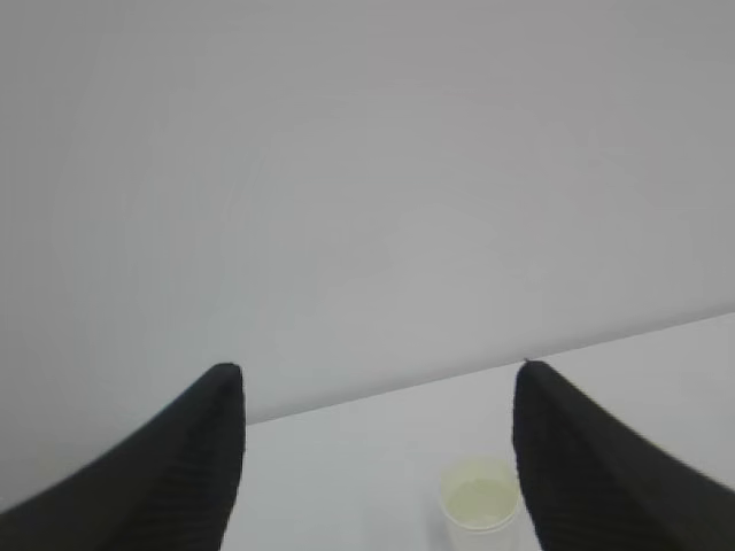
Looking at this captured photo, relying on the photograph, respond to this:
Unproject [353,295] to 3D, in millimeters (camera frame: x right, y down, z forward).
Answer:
(-17, 46, 659)

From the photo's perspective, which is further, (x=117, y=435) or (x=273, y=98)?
(x=117, y=435)

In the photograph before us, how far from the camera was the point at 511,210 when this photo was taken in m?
0.637

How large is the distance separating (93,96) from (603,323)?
2.095ft

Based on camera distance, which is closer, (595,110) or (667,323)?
(595,110)

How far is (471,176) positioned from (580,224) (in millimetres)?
152

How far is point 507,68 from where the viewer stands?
56.3cm

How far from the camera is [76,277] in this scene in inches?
23.51

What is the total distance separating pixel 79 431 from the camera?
675 mm

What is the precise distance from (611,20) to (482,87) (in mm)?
138

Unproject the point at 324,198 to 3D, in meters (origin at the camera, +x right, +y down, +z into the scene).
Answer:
(-0.046, -0.062, 0.598)

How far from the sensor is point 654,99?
601 millimetres

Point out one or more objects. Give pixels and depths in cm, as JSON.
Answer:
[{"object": "paper cup", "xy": [482, 507], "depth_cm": 52.9}]

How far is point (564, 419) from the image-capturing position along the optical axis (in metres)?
0.093

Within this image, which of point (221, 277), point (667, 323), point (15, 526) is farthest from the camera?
point (667, 323)

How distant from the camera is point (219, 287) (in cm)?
62.9

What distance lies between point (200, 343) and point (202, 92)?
0.285m

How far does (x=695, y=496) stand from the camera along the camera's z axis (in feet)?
0.235
